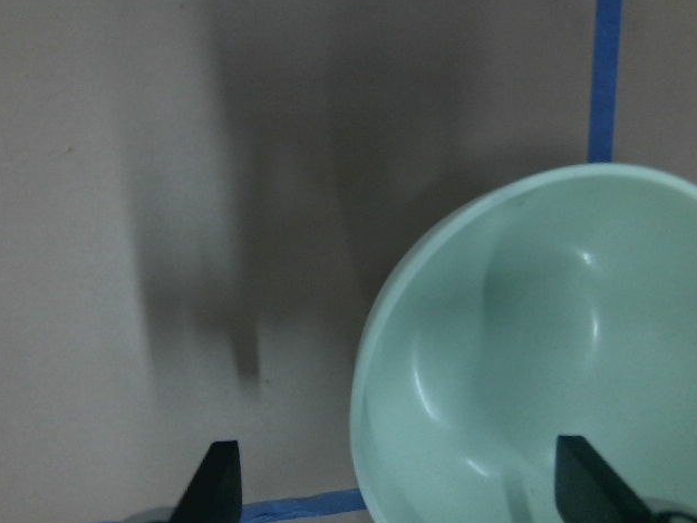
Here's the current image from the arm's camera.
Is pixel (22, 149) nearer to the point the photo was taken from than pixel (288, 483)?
yes
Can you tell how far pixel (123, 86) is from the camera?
It's about 0.164 m away.
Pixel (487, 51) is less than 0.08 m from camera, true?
no
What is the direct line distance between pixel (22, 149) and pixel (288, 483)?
About 0.149 m.
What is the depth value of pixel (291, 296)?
I'd estimate 0.185 m.
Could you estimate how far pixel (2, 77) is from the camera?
The camera is 0.159 m from pixel (2, 77).
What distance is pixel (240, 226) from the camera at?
About 0.178 m.
